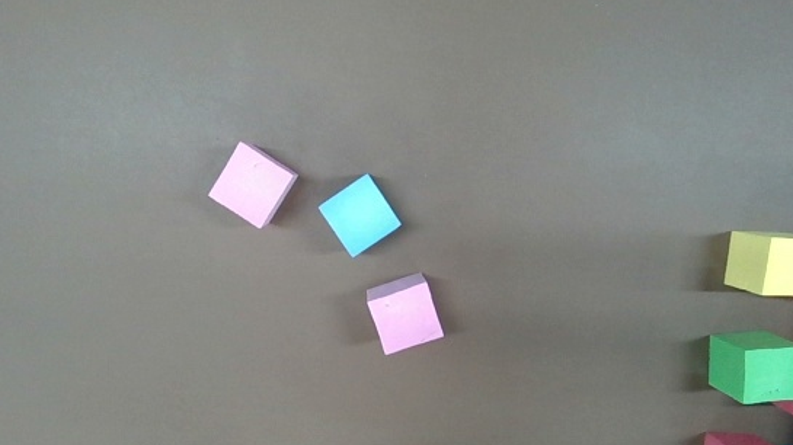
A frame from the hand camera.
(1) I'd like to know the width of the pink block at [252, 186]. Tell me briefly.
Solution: My estimate is 6.4 centimetres.
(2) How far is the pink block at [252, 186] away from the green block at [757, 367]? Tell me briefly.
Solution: I'd say 55.0 centimetres.
